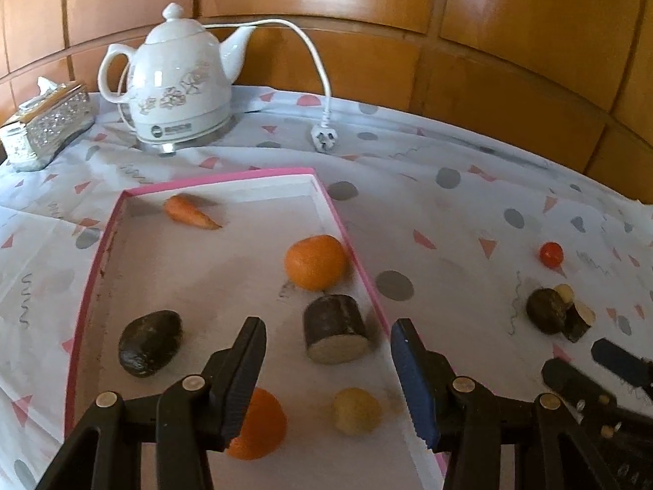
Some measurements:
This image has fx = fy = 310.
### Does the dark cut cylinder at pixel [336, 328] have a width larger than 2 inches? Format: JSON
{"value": false}

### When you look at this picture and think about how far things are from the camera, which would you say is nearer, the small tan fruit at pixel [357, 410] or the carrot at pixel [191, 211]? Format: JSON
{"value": "small tan fruit"}

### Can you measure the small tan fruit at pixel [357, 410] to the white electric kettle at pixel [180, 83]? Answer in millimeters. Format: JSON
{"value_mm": 372}

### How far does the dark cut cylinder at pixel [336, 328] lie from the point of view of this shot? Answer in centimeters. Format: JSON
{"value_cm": 15.5}

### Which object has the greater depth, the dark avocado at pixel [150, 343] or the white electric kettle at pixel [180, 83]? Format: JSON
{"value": "white electric kettle"}

